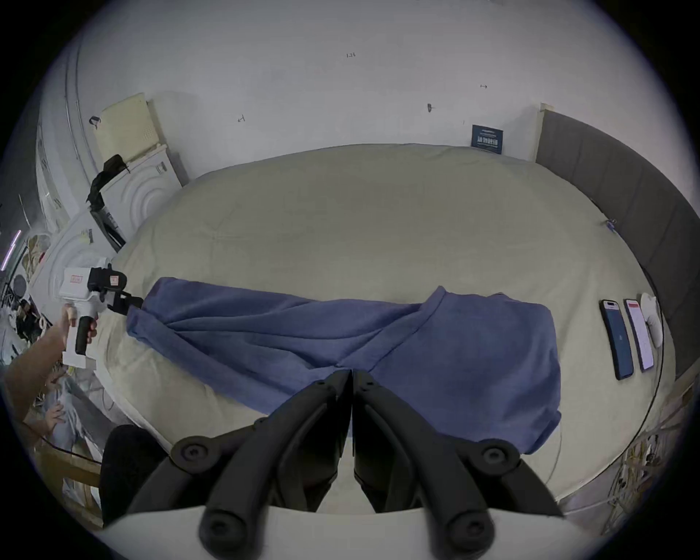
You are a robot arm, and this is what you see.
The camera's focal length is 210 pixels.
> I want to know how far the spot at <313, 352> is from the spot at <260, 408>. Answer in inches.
3 inches
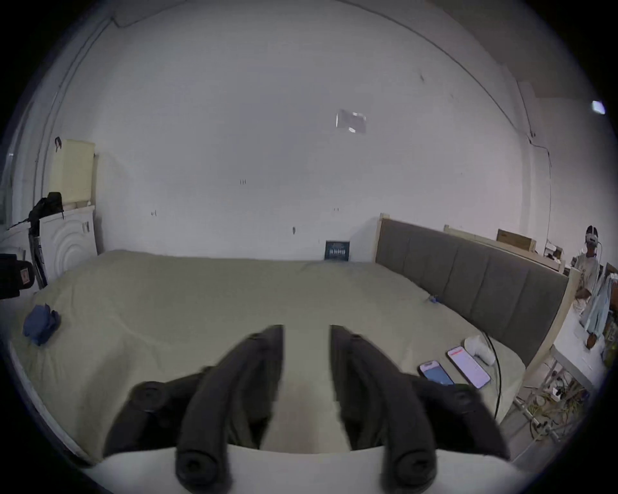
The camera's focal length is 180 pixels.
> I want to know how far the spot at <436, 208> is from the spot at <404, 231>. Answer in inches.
31 inches
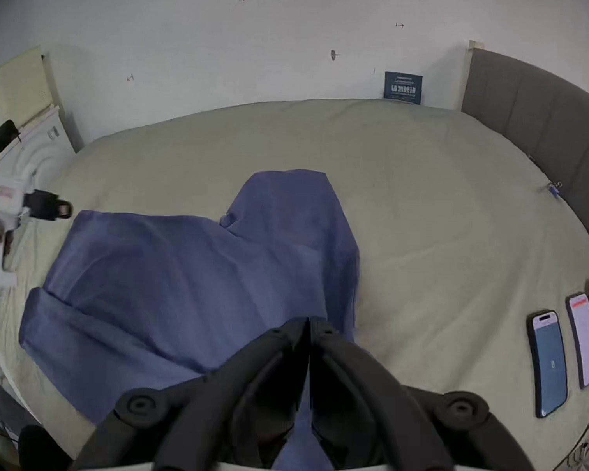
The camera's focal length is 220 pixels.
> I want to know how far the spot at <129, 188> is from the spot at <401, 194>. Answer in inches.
23 inches
